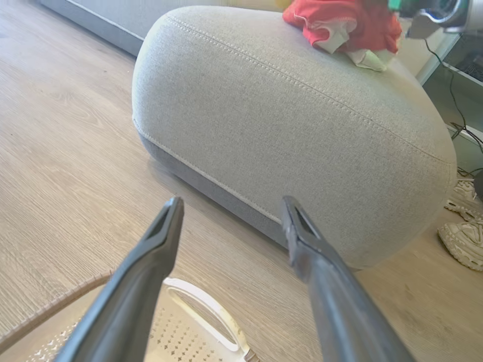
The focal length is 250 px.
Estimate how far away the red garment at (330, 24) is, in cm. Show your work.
Actual size ~ 17.3 cm
Opposite edges: (290, 23), (400, 27)
Apparent size = sqrt((400 - 290)**2 + (27 - 23)**2) = 110 px
Depth = focal length * actual size / apparent size = 250 * 17.3 / 110 = 39.3 cm
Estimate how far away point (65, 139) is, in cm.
57.1
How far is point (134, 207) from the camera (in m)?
0.503
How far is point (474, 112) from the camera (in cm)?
128.3
